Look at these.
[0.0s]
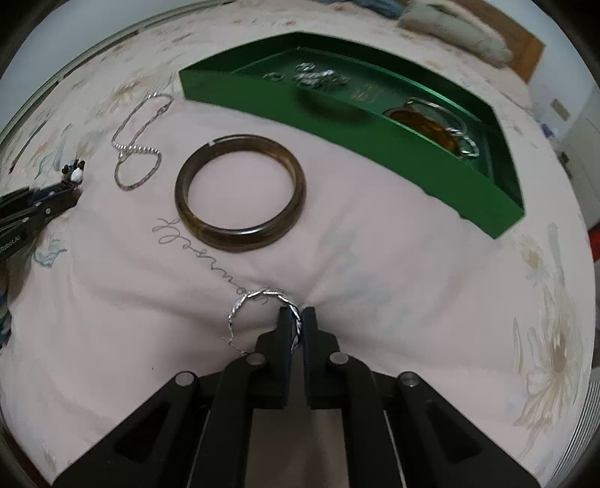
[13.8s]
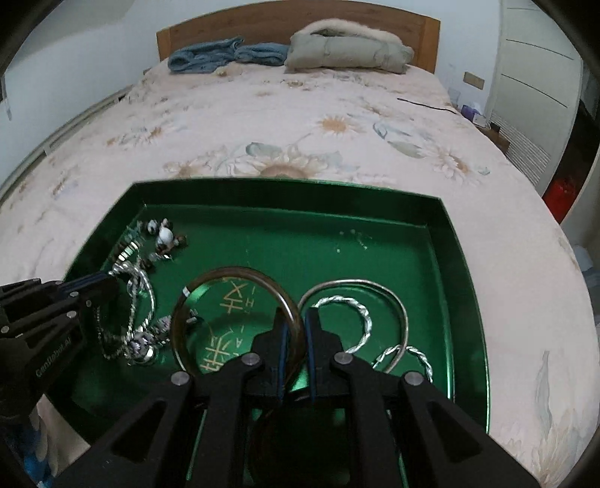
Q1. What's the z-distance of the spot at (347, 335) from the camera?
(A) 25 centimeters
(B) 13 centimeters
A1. B

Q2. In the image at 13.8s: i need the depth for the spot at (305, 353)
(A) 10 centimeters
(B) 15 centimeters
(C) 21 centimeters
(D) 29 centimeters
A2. A

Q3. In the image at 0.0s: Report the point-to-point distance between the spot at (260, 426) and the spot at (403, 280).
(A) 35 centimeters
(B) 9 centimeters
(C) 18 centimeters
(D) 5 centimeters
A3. B

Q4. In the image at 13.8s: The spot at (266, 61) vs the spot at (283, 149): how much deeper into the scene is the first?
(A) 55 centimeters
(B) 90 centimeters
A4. A

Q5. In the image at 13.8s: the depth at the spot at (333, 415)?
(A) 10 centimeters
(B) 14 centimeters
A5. A

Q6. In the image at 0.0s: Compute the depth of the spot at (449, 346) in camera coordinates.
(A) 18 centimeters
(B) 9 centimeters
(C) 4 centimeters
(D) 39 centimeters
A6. B

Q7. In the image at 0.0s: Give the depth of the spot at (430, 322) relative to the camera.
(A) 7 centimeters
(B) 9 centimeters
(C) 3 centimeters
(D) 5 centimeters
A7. B

